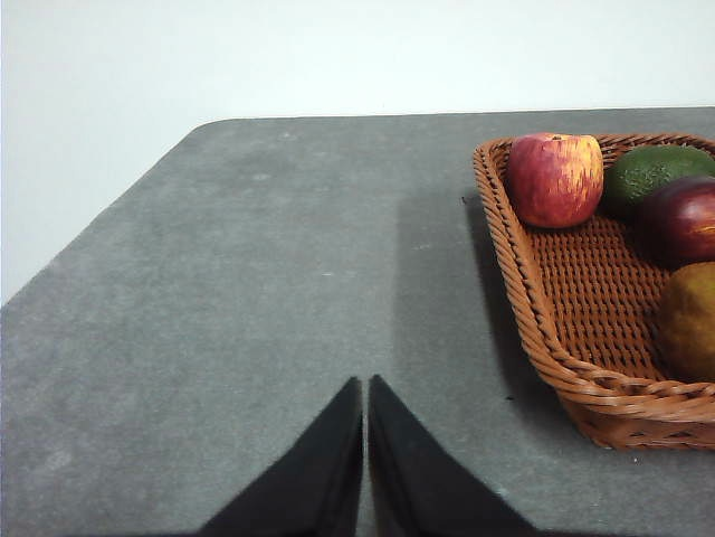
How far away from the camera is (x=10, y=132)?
0.73m

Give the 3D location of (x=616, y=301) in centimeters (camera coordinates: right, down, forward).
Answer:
(15.6, 2.0, 31.8)

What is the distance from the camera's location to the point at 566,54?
0.66 meters

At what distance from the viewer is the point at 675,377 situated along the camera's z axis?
0.26 metres

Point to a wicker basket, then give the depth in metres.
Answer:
(525, 290), 0.256 metres

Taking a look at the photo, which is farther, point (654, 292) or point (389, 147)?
point (389, 147)

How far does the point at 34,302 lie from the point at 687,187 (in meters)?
0.45

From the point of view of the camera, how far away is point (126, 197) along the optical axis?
1.656ft

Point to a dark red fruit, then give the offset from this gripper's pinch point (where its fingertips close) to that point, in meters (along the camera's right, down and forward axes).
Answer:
(682,218), offset (0.195, -0.061, 0.194)

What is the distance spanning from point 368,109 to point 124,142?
35.7 cm

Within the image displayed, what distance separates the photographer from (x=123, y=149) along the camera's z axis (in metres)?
0.74

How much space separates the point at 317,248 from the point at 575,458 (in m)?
0.24

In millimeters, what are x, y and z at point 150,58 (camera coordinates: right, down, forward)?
(-287, -280, 679)

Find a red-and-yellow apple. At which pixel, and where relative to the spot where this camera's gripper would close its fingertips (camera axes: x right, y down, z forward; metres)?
[555, 180], offset (0.132, -0.092, 0.235)

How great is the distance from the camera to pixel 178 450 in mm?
249

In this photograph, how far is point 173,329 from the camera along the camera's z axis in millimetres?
327

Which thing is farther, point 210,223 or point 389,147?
point 389,147

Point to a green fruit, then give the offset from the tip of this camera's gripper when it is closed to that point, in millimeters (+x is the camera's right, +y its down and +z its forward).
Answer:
(654,172), offset (205, -99, 243)

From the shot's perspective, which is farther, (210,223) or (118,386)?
(210,223)

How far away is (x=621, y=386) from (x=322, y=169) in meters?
0.41

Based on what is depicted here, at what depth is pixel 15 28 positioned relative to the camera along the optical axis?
0.66 metres

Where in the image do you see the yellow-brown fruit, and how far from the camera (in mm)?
[688,322], 246 mm
